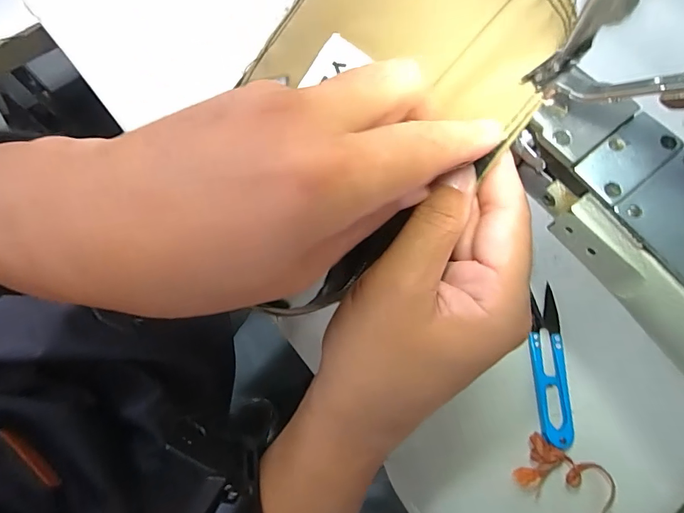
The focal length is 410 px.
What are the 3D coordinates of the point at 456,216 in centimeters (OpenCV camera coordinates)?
(4.7, -1.7, 16.9)

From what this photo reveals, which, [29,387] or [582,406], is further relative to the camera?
[29,387]

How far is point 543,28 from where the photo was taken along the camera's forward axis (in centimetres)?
17.6

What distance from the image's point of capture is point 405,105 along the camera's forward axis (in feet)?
0.46

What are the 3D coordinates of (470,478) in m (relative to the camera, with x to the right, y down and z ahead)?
(0.081, 0.139, 0.258)

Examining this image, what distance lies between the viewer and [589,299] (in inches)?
11.46

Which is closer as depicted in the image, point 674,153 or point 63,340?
point 674,153

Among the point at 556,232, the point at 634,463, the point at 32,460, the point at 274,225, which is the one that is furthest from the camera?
the point at 32,460

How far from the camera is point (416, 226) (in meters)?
0.17

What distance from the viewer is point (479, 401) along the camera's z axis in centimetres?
27.6

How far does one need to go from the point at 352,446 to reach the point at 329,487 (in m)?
0.02

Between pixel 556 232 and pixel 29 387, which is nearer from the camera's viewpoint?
pixel 556 232

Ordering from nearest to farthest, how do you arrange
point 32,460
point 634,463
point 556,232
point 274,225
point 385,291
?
point 274,225 → point 385,291 → point 556,232 → point 634,463 → point 32,460

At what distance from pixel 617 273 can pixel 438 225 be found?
8.1cm

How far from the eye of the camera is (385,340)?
0.15 metres

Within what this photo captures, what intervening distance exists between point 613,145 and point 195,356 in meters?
0.39

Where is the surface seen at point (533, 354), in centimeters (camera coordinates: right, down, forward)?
(12.6, 6.5, 27.1)

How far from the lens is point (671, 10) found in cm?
37.4

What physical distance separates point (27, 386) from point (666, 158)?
48.3 centimetres

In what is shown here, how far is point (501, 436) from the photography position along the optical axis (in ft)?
0.86

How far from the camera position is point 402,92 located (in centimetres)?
13.7

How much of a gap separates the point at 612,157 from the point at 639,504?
20.9cm

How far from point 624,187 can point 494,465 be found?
0.18m
